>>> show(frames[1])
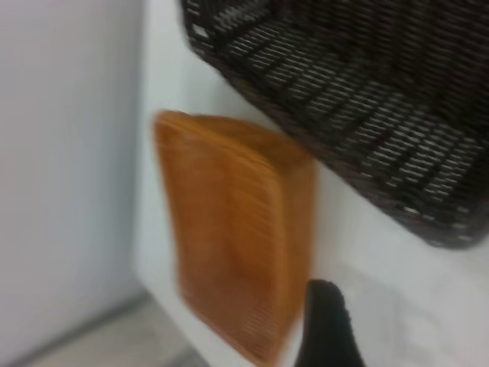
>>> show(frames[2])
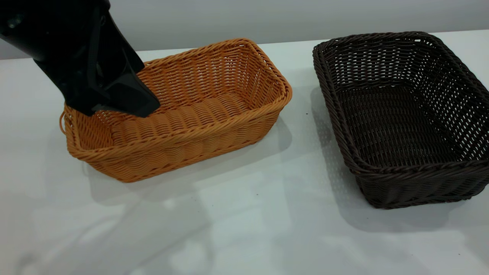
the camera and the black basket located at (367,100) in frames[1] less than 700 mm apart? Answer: Yes.
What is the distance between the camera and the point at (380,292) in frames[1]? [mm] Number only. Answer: 445
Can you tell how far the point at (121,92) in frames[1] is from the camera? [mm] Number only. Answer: 693
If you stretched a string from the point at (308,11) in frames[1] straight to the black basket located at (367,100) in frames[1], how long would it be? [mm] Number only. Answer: 94
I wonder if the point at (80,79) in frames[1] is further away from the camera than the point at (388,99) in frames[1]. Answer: Yes.
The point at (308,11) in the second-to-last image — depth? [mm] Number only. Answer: 369
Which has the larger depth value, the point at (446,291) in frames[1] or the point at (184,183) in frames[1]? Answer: point at (184,183) in frames[1]
